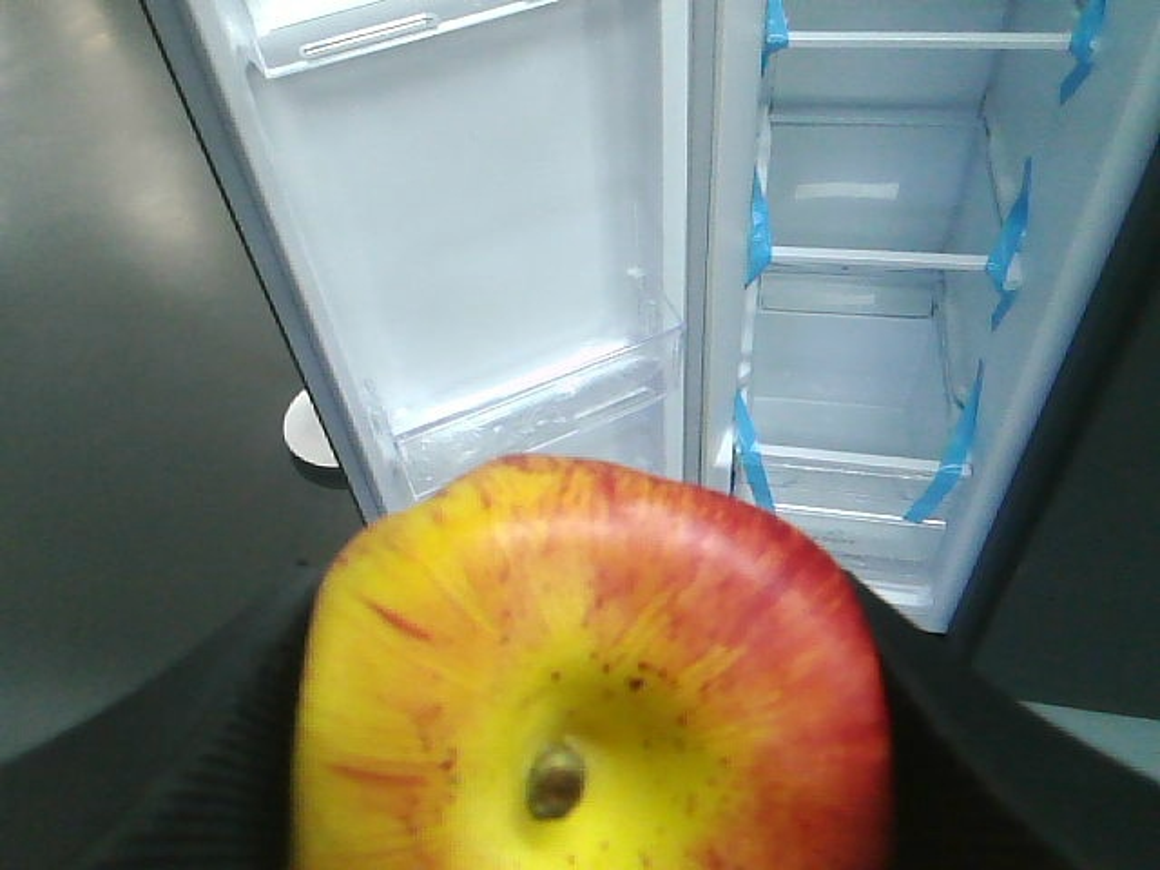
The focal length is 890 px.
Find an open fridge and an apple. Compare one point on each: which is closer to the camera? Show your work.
Open fridge: at (870, 347), depth ≈ 142.2 cm
Apple: at (589, 673), depth ≈ 8.8 cm
Depths: 8.8 < 142.2
Answer: apple
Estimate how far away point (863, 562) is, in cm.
131.4
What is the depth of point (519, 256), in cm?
74.8
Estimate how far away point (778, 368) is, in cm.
149.6
